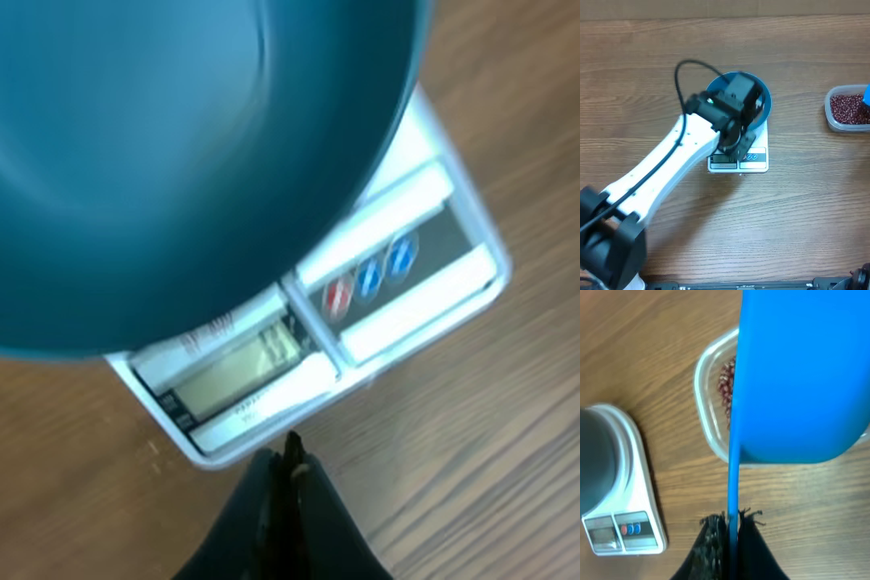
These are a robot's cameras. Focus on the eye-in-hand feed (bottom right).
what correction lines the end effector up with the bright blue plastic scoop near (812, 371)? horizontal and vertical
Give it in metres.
Right 0.023 meters, up 0.056 meters

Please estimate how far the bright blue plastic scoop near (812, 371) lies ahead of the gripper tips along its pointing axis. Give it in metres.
0.007 meters

